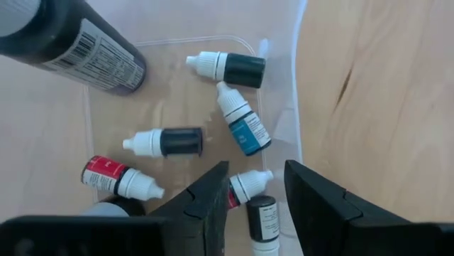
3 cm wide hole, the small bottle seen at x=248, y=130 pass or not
Yes
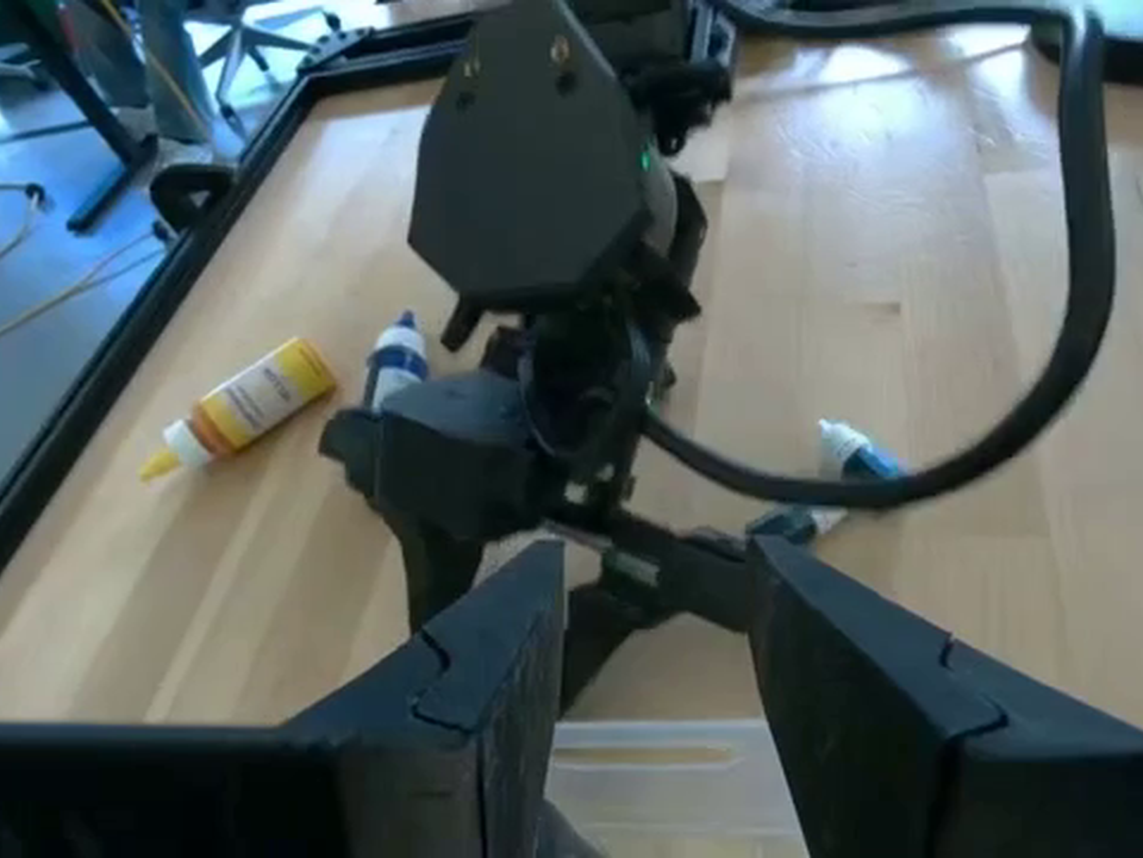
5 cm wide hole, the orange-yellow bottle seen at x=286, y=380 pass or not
Yes
